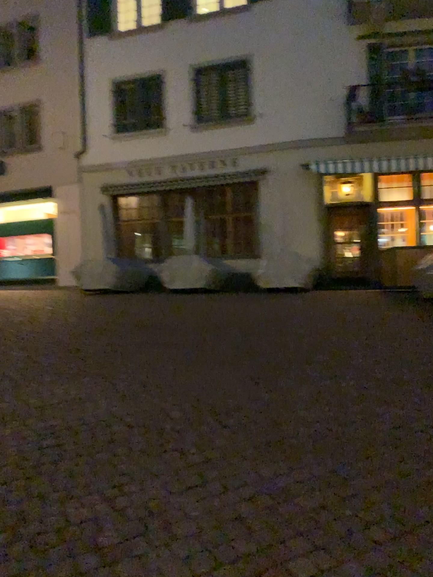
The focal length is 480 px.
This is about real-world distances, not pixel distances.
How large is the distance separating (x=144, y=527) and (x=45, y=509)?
52cm

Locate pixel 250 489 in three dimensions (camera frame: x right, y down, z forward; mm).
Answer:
(170, 1013, 2350)

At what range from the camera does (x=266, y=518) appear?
2.10m

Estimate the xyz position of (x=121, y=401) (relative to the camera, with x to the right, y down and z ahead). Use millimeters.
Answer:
(-720, 915, 3688)

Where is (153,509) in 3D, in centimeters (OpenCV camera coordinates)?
(-28, 104, 220)

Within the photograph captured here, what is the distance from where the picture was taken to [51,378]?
14.4 feet

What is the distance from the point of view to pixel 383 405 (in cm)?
340

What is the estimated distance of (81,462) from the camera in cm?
268

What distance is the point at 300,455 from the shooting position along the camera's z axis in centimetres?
268

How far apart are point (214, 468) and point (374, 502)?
82 cm

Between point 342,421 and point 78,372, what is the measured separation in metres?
2.57

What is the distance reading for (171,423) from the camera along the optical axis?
3.20m

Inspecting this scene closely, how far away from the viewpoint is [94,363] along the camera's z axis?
4.87m

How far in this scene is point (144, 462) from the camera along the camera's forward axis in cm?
266

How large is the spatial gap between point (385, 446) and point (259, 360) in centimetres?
206

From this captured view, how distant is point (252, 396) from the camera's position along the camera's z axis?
370 cm

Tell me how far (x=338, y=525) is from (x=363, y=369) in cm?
242
